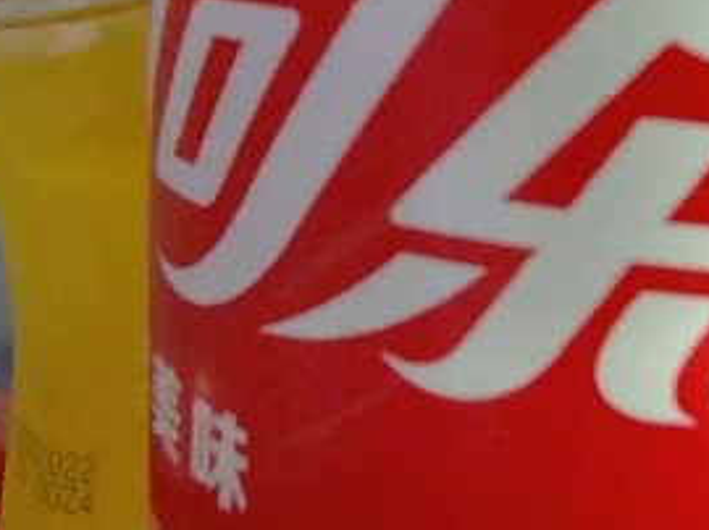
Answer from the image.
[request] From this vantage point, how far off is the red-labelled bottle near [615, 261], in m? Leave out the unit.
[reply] 0.050
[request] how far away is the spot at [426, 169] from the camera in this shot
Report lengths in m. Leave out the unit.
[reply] 0.051
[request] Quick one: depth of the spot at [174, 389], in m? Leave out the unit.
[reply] 0.064
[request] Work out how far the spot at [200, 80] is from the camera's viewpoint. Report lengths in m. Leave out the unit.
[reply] 0.059
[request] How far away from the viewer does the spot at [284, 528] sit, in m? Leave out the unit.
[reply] 0.058
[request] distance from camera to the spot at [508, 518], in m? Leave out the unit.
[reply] 0.053
